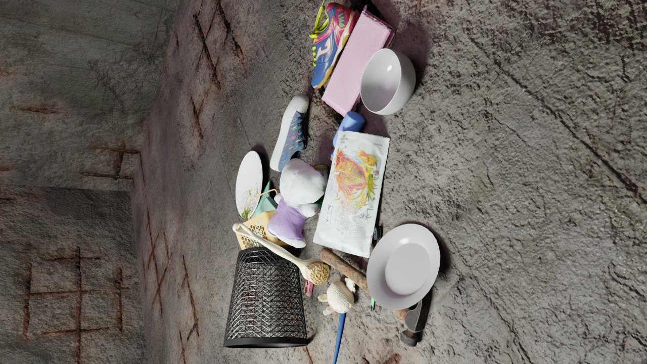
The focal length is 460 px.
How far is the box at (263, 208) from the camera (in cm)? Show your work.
Opposite edges: (275, 189), (253, 231)
Physical size ≈ 14.9 cm
Apparent size = √((275 − 253)² + (231 − 189)²) = 47 px
Distance = focal length × physical size ÷ apparent size = 460 × 14.9 ÷ 47 = 145.8 cm
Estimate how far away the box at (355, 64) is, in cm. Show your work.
Opposite edges: (380, 19), (335, 110)
Physical size ≈ 24.3 cm
Apparent size = √((380 − 335)² + (110 − 19)²) = 102 px
Distance = focal length × physical size ÷ apparent size = 460 × 24.3 ÷ 102 = 109.6 cm
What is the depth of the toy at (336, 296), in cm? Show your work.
Opposite edges: (317, 297), (354, 297)
Physical size ≈ 8.5 cm
Apparent size = 354 − 317 = 37 px
Distance = focal length × physical size ÷ apparent size = 460 × 8.5 ÷ 37 = 105.7 cm
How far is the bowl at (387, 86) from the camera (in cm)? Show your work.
Opposite edges: (387, 48), (387, 115)
Physical size ≈ 13.9 cm
Apparent size = 115 − 48 = 67 px
Distance = focal length × physical size ÷ apparent size = 460 × 13.9 ÷ 67 = 95.4 cm
